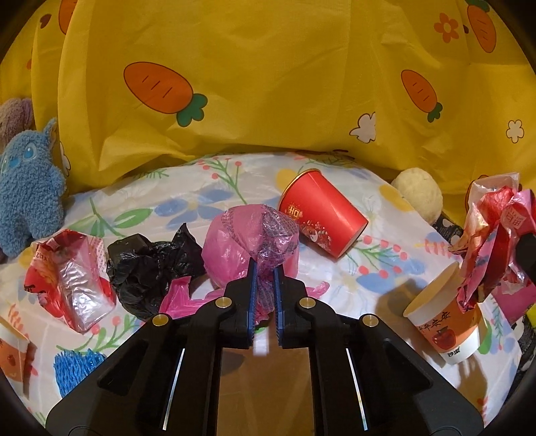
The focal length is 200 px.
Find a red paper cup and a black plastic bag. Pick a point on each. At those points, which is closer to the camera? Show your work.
Red paper cup: pixel (322, 212), depth ~ 19.5 cm
Black plastic bag: pixel (142, 267), depth ~ 10.8 cm
Comparison: 10.8 < 19.5
Answer: black plastic bag
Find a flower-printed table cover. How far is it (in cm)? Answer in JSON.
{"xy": [399, 255], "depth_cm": 21.1}
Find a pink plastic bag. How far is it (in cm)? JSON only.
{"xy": [257, 232], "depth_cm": 12.3}
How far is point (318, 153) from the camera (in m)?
0.375
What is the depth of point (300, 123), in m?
0.305
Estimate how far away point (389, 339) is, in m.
0.052
